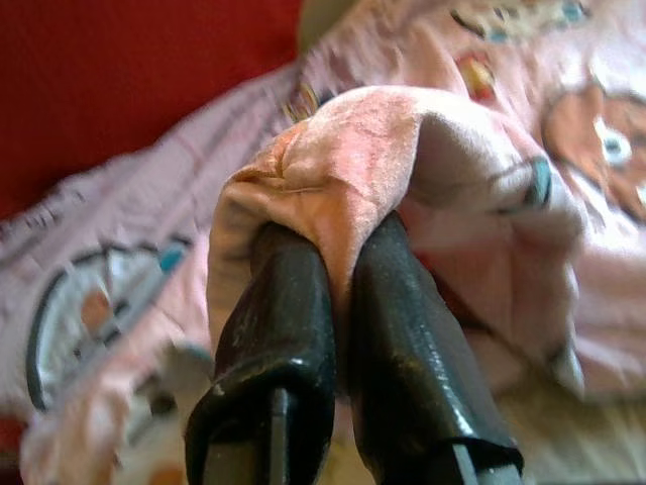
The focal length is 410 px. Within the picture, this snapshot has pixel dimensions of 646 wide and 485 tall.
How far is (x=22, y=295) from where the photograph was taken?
363mm

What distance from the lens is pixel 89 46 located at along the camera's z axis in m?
0.36

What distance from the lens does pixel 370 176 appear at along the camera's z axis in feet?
0.25

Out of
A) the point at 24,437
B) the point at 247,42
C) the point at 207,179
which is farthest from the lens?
the point at 247,42

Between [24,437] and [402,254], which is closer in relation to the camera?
[402,254]

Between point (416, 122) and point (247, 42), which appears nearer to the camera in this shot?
point (416, 122)

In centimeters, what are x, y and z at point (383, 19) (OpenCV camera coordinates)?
(10.9, -37.9, 68.7)

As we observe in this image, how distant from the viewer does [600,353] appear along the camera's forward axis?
0.28 meters

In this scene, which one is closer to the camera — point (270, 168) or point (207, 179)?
point (270, 168)

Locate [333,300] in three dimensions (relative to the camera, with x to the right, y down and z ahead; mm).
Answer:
(2, 10, 66)

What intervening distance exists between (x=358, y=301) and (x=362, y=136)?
1.50 inches

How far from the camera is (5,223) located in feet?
1.34

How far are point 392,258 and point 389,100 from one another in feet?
0.14

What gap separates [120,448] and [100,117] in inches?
12.72

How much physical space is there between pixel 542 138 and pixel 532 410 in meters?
0.31

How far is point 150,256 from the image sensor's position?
1.310 ft

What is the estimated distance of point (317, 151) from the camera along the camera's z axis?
8.4 cm

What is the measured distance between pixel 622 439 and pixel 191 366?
31.7 cm

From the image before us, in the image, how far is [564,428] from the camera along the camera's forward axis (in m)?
0.30

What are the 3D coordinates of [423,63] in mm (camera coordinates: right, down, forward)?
(154, -262, 593)

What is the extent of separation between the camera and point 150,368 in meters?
0.29

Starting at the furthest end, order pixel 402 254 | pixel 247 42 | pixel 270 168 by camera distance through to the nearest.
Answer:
pixel 247 42
pixel 270 168
pixel 402 254

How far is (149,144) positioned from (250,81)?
0.598 feet
